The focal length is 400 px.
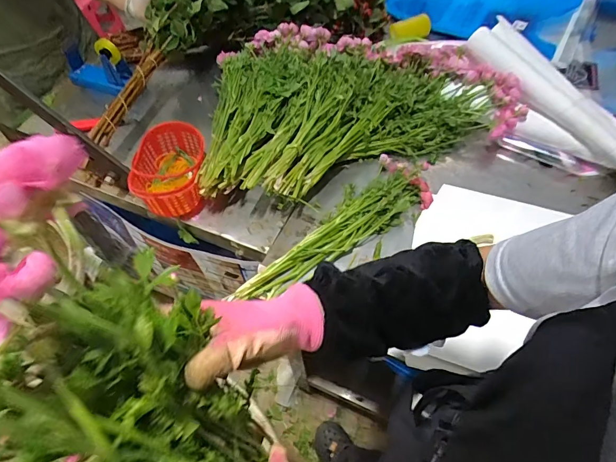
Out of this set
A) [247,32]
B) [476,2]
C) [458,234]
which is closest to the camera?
[458,234]

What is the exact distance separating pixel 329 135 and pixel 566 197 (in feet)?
1.714

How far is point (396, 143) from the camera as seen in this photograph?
2.998 feet

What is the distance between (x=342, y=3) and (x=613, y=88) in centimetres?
77.8

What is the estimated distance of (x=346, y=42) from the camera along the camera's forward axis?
103.9cm

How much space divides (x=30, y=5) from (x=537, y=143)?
4.313ft

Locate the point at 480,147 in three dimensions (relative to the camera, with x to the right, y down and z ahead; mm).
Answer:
(405, -198, 936)

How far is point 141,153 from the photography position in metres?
0.865

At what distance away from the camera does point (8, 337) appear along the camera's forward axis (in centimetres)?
16.0

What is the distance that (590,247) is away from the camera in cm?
27.6

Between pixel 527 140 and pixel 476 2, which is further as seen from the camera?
pixel 476 2

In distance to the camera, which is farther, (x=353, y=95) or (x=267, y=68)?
(x=267, y=68)

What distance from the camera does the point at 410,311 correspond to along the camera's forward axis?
36.7 centimetres

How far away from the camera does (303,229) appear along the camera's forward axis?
2.676 feet

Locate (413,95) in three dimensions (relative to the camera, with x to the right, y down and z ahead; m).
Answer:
(0.249, -0.321, 0.942)

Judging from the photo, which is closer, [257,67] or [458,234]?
[458,234]

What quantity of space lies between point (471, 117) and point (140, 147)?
742 mm

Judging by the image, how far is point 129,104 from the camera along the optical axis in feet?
3.098

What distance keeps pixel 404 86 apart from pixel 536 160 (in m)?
0.344

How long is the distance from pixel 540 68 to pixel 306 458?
1.298m

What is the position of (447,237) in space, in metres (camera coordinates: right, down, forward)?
(0.313, 0.015, 0.892)

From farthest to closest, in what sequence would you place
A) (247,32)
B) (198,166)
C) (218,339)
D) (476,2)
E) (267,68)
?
(476,2)
(247,32)
(267,68)
(198,166)
(218,339)

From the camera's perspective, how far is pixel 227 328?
283 millimetres
